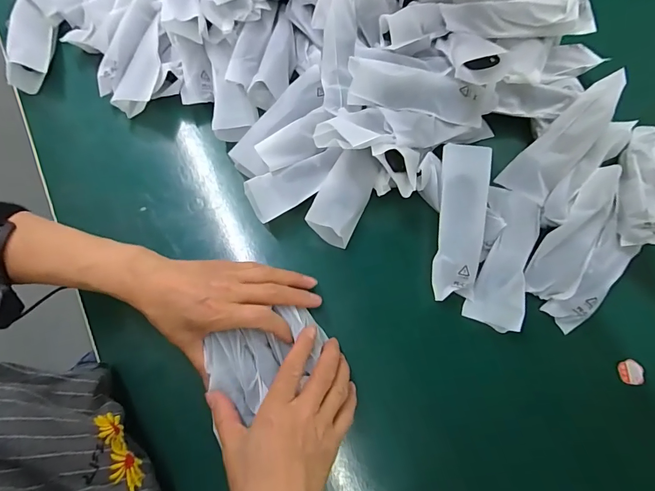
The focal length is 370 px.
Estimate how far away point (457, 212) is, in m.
0.37
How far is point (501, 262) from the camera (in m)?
0.37
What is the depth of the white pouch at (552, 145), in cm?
40.4
